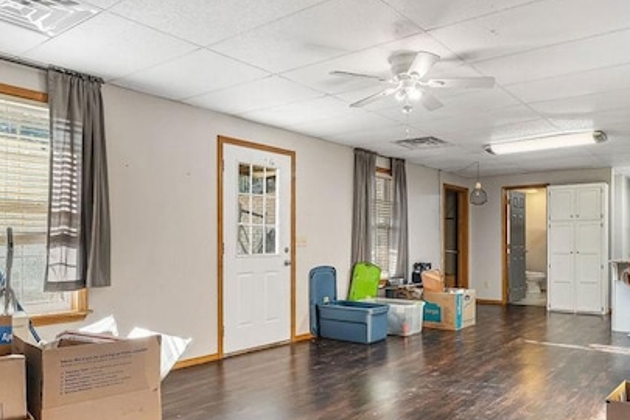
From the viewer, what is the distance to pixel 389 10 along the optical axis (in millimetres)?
2785

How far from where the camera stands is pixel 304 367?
14.8 feet

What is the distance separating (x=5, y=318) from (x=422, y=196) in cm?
649

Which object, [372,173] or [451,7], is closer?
[451,7]

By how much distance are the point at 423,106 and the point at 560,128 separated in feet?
6.75

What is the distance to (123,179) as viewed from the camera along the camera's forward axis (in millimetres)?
4382

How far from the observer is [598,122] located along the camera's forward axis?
16.5 ft

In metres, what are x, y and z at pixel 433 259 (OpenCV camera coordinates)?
(1.99, 0.83, 8.16)

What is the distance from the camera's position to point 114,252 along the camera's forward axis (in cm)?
425

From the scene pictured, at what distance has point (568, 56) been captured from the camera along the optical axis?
10.9 feet

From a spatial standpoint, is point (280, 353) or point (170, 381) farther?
point (280, 353)

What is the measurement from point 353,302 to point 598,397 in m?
3.19

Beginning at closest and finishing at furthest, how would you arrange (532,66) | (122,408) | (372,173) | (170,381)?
(122,408) < (532,66) < (170,381) < (372,173)

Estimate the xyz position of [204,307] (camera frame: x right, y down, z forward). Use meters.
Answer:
(-1.05, 0.95, 4.88)

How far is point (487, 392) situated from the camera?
359 centimetres

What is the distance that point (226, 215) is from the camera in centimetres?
518

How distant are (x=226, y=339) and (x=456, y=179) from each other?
5.45 m

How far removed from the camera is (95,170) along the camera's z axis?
4.09m

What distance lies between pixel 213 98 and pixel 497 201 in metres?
6.02

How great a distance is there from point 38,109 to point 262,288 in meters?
2.58

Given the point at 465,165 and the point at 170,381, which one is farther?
the point at 465,165

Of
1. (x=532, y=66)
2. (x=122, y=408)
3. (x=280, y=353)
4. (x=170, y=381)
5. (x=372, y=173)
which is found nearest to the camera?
(x=122, y=408)

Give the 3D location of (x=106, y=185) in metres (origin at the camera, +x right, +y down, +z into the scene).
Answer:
(-1.62, -0.17, 4.15)
